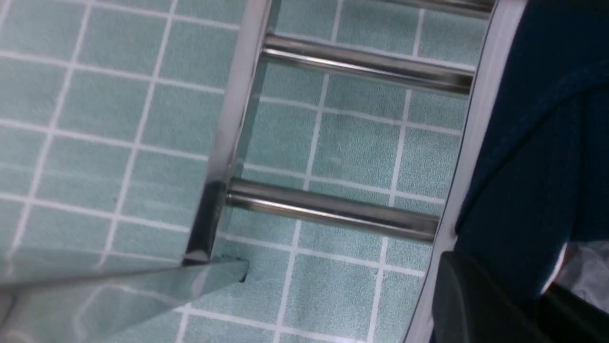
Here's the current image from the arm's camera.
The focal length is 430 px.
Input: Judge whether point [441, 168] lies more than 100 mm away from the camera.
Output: Yes
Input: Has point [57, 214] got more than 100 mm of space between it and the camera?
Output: Yes
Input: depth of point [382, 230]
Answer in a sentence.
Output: The camera is separated from point [382, 230] by 157 mm.
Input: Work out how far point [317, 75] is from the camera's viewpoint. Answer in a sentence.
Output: The picture puts point [317, 75] at a depth of 249 mm.
